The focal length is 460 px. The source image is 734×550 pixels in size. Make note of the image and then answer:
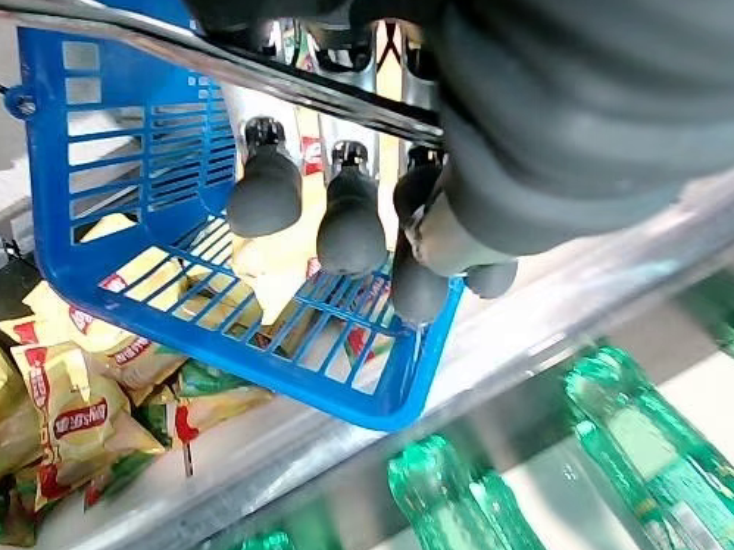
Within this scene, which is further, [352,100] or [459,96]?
[352,100]

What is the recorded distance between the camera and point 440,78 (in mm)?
68

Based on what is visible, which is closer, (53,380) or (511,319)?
(511,319)

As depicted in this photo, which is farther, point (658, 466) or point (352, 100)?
point (658, 466)

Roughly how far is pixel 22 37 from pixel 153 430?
51.9cm

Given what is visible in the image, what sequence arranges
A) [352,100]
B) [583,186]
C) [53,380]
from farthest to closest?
[53,380], [352,100], [583,186]

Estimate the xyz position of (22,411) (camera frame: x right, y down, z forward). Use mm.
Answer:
(-441, 174, 574)

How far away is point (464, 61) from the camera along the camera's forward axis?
5.9cm

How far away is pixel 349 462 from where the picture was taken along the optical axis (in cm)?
32.5

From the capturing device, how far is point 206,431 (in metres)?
0.618

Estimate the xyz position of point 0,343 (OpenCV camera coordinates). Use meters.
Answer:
(-0.478, 0.089, 0.583)

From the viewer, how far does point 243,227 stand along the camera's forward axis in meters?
0.113

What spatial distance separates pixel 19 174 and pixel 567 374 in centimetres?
70.2

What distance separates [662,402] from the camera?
0.337 meters

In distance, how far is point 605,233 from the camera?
73 millimetres

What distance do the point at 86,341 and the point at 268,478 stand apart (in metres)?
0.354

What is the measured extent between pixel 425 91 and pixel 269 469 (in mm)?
286

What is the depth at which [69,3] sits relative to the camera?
0.098m

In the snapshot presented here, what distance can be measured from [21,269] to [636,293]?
660 mm

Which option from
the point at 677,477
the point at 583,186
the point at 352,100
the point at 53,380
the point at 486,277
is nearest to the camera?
the point at 583,186

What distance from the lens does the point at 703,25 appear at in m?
0.042

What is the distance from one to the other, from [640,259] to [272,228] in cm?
30.7

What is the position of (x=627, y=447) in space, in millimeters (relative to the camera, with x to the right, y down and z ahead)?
(183, 122, 333)
